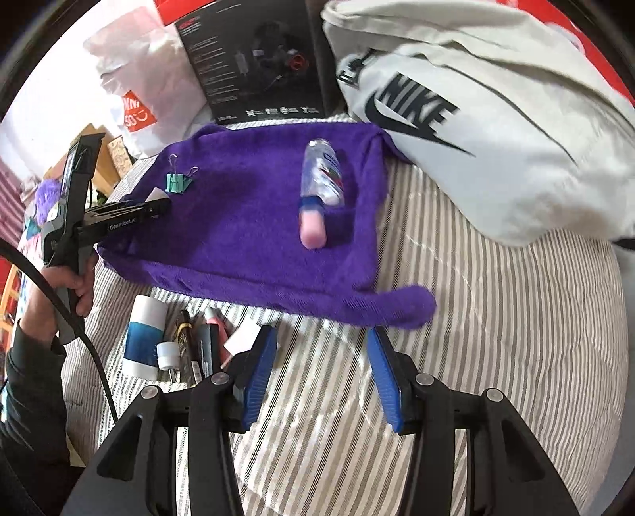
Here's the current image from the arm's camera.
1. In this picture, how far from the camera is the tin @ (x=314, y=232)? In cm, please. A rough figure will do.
18 cm.
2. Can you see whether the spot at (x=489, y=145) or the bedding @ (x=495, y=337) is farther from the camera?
The bedding @ (x=495, y=337).
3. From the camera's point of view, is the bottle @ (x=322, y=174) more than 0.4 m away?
No.
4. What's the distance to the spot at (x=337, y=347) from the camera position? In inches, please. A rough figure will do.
7 in.
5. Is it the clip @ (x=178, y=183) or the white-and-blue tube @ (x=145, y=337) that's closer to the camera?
The white-and-blue tube.
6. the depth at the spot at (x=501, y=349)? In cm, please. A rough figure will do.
14 cm.
